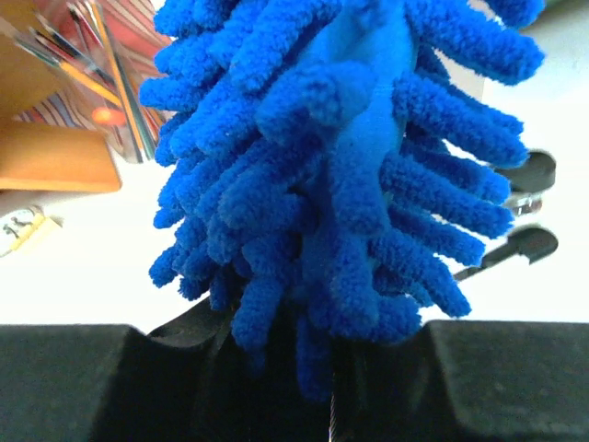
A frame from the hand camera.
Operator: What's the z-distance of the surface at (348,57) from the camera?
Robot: About 66 mm
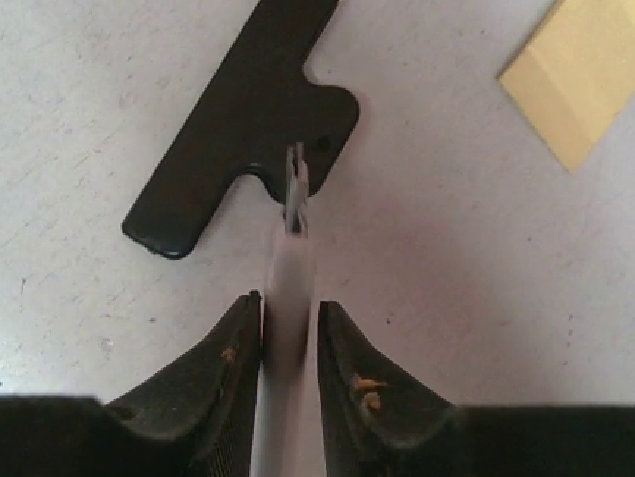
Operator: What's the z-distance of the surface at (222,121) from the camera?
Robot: About 167 mm
